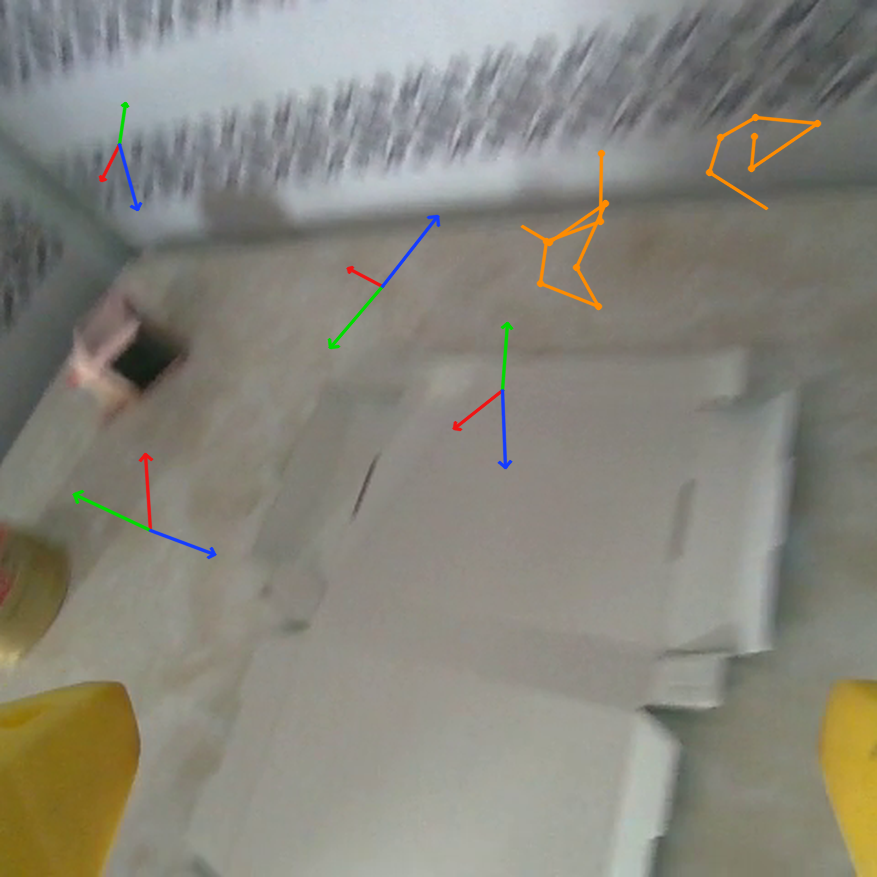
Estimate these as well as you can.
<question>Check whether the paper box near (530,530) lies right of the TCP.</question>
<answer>Yep</answer>
